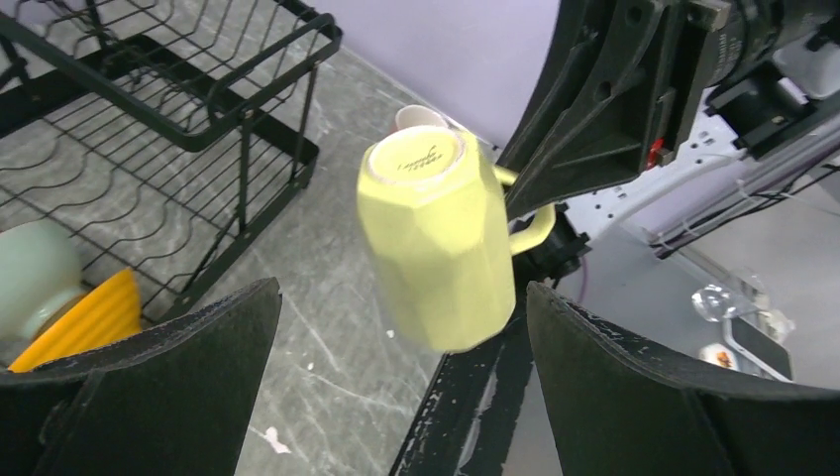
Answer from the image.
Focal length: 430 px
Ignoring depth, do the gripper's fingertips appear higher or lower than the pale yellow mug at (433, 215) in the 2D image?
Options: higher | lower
lower
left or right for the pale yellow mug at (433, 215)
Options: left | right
right
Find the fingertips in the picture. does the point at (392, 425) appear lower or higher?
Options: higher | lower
lower
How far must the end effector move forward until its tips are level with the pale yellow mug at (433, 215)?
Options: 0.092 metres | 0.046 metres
0.046 metres
